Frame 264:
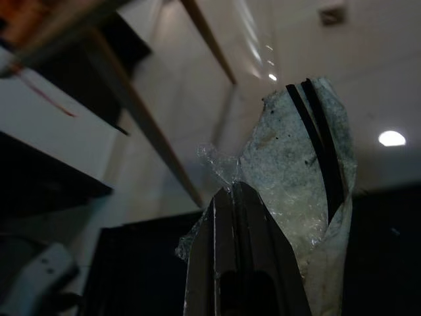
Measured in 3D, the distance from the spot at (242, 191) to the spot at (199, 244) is 1.0 inches.
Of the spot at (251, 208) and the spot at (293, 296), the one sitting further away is the spot at (251, 208).
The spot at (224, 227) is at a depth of 3.2 inches.
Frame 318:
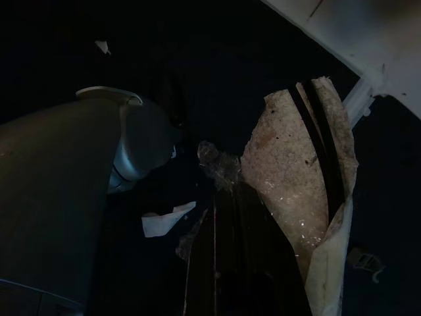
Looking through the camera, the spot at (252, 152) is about 4.4 inches away.
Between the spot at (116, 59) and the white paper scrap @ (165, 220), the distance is 15.4 inches.
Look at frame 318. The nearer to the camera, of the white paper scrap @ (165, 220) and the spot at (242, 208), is the spot at (242, 208).
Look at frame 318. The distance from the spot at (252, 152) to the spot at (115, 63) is 23.4 inches.
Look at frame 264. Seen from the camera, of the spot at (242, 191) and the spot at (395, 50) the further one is the spot at (395, 50).
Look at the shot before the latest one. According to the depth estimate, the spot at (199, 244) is 3.1 inches from the camera.
